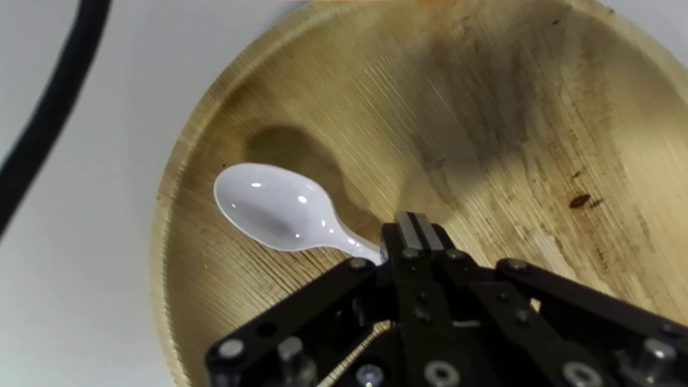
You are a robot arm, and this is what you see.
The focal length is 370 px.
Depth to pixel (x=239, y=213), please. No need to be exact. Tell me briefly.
17 centimeters or so.
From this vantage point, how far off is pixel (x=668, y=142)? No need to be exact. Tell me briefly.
16 centimeters or so.
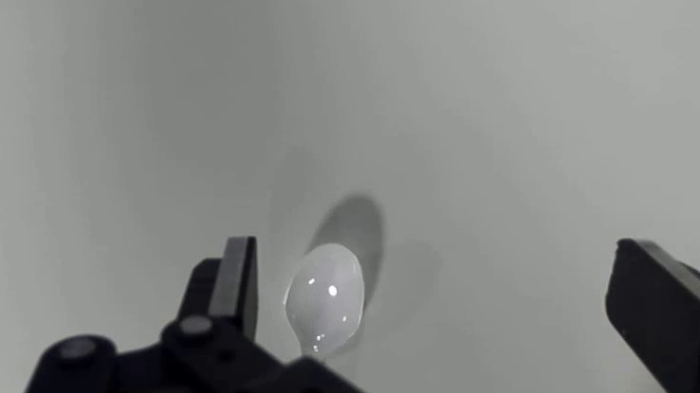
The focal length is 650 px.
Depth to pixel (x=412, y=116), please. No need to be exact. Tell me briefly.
30 centimeters or so.
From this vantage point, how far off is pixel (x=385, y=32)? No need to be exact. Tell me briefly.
30 centimeters or so.
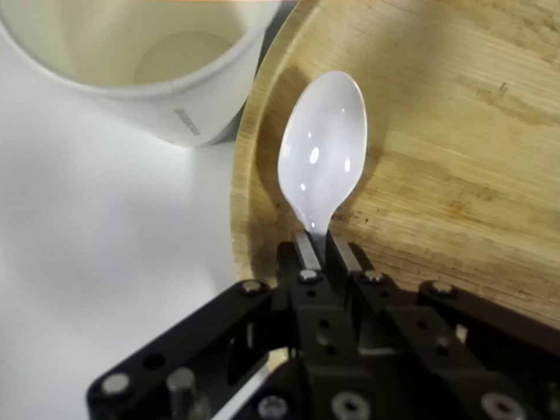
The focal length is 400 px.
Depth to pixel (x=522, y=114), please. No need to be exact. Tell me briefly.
17 centimeters or so.
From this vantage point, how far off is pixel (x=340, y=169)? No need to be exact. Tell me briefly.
17 centimeters or so.
